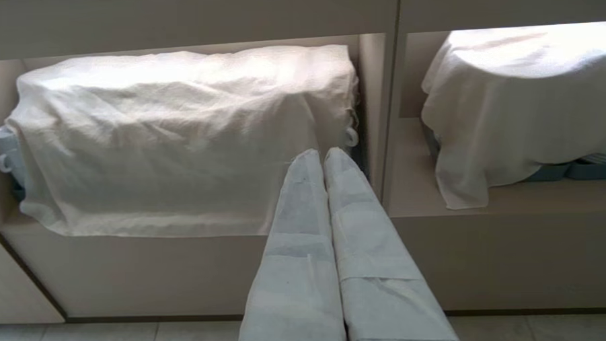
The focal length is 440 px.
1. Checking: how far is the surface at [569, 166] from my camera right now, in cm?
92.3
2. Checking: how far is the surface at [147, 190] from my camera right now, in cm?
91.8
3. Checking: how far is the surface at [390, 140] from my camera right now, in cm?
76.2
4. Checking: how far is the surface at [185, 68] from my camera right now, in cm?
95.5
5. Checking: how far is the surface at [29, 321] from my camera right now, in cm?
114.6
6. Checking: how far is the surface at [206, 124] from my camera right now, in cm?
86.9
